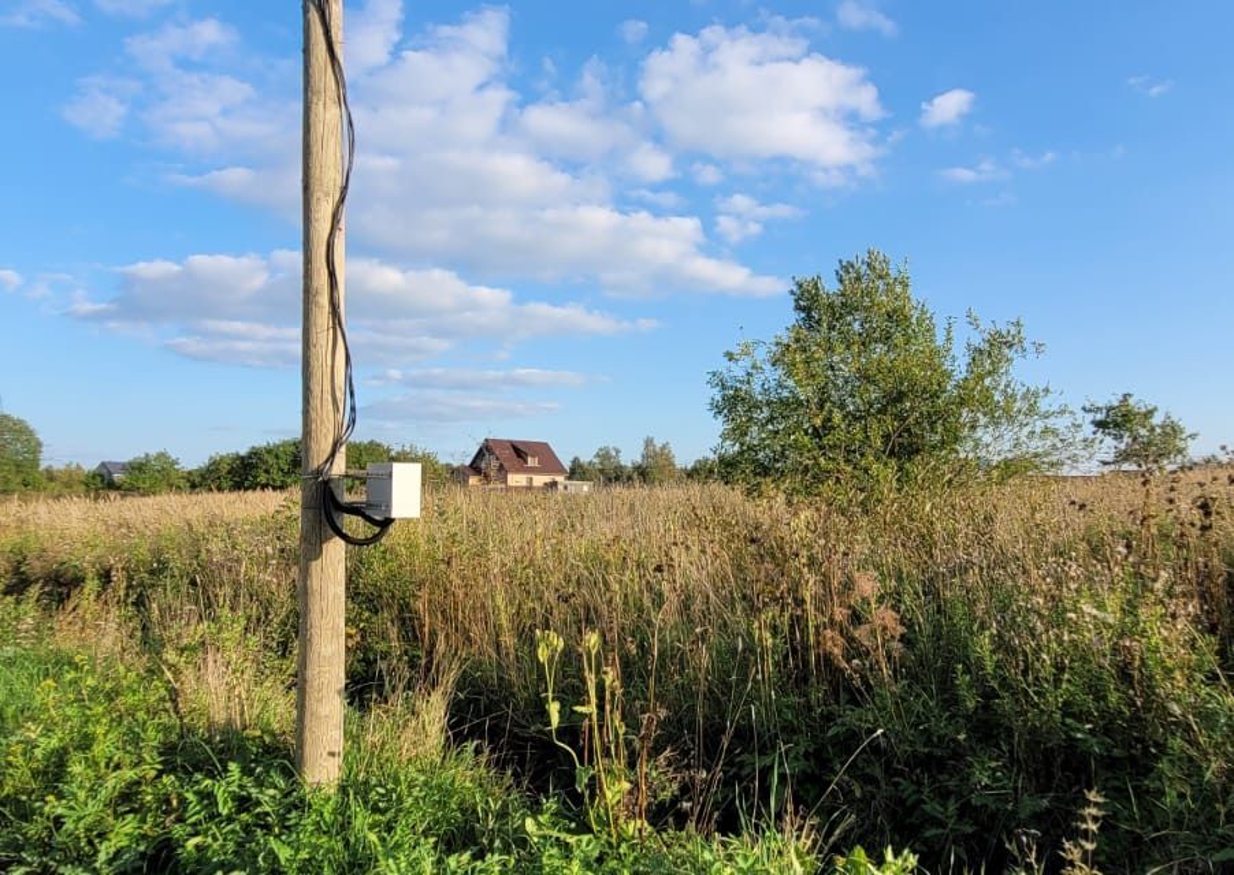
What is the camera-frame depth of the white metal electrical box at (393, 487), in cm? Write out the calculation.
Edges: (393, 461), (393, 520)
Actual size parallel to the image plane ~ 20.8 cm
Apparent size = 520 - 461 = 59 px
Focal length ~ 770 px
Distance = focal length * actual size / apparent size = 770 * 20.8 / 59 = 271.5 cm
